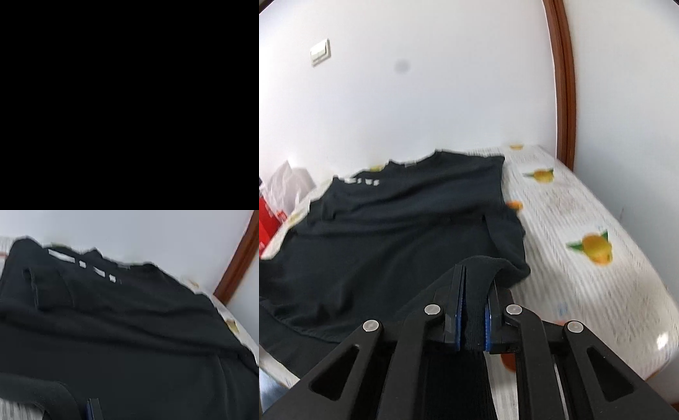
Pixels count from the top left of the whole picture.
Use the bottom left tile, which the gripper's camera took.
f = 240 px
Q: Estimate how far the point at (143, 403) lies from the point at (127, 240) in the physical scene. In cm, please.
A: ~52.4 cm
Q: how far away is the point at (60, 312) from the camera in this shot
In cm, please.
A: 32.8 cm, roughly.
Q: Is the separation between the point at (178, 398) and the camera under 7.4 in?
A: no
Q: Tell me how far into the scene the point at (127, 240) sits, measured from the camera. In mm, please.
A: The point at (127, 240) sits about 684 mm away.
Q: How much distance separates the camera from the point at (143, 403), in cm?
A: The depth is 27.0 cm.
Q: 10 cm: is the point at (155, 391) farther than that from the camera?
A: yes
